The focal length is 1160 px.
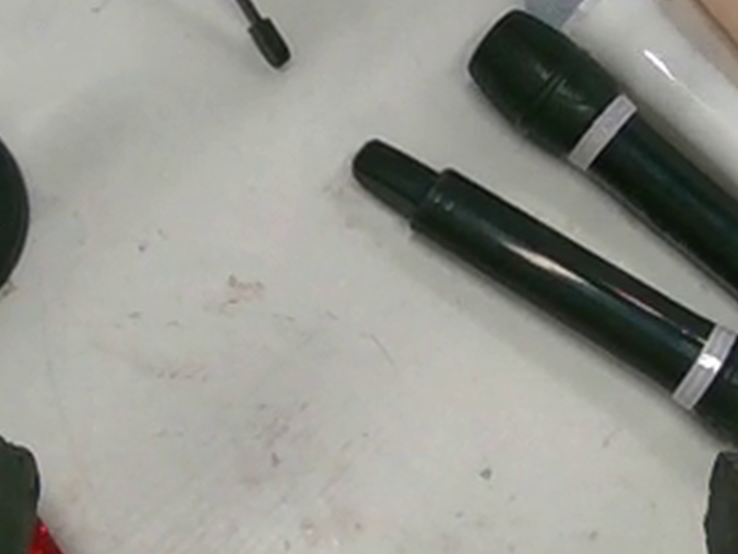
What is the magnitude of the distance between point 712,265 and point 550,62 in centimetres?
11.2

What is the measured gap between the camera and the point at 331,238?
0.503 m

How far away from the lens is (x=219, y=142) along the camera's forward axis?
1.692ft

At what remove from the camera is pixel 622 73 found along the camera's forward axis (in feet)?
1.683

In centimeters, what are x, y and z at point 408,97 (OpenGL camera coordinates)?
(1.9, 8.2, -53.3)

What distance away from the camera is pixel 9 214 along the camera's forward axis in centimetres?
48.4

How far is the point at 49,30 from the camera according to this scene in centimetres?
52.9

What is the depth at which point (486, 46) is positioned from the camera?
0.505 m

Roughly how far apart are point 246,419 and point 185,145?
0.128m

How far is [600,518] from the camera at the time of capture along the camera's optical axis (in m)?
0.467

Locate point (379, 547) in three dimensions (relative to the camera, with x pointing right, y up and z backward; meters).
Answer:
(0.005, -0.108, -0.456)

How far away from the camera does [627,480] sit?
47.4 centimetres

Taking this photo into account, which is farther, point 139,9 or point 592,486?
point 139,9

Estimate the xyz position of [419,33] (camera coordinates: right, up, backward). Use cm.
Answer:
(2.4, 11.3, -54.6)

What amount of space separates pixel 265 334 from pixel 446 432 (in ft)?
0.282

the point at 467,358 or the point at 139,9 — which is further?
the point at 139,9

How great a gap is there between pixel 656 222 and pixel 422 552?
17.5 cm

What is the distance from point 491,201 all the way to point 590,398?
0.093m

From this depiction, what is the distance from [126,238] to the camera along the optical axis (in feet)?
1.625

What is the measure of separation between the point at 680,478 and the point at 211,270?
216 mm
